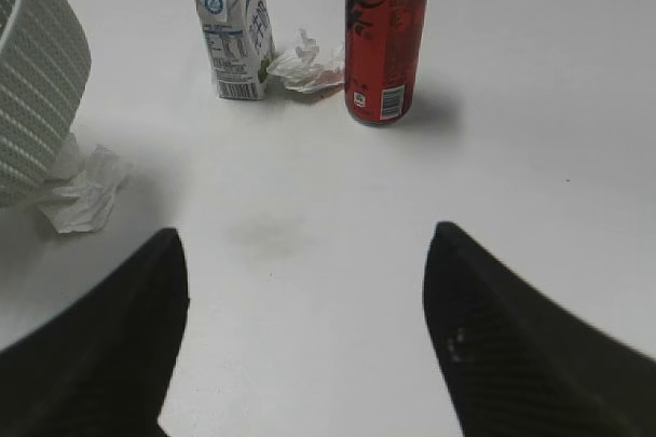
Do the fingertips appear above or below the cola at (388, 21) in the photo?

Below.

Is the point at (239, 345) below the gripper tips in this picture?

Yes.

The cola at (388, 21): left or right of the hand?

right

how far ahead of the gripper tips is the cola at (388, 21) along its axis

About 25 centimetres.

